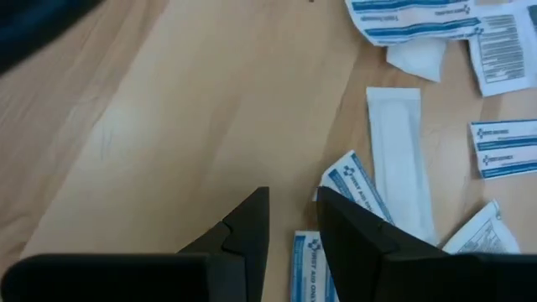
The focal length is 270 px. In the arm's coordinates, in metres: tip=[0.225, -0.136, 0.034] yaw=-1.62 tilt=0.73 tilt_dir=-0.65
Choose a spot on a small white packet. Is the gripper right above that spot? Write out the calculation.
Small white packet: pixel (414, 55)
Spot straight below the gripper: (295, 200)
Gap right in the picture ≈ 0.055 m
Gap up in the picture ≈ 0.069 m
Picture right, in the arm's axes = (cos(yaw), sin(yaw)) = (cos(-1.62), sin(-1.62)) = (-0.049, -0.999)
Picture up, in the arm's axes = (-sin(yaw), cos(yaw)) = (0.999, -0.049)
Move = gap right · picture right + gap up · picture up = 0.055 · (-0.049, -0.999) + 0.069 · (0.999, -0.049) = (0.066, -0.058) m
Goal = tip + move = (0.225, -0.136) + (0.066, -0.058) = (0.291, -0.194) m
Distance to move = √(0.066² + (-0.058)²) = 0.088 m
Lined up (within 0.02 m)? 0.088 ≥ 0.02, so no
